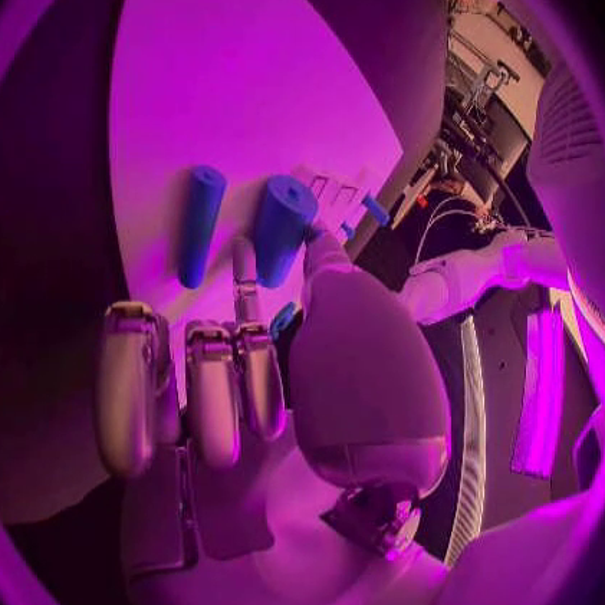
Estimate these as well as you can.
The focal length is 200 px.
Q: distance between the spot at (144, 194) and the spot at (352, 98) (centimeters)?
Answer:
My estimate is 14 cm.
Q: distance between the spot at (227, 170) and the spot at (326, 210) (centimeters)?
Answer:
My estimate is 11 cm.
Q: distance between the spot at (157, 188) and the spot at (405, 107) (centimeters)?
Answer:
My estimate is 26 cm.
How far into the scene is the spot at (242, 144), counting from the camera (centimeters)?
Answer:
7 cm from the camera.
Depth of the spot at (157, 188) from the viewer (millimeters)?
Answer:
56 mm or so.
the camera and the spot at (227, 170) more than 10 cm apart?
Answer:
No.
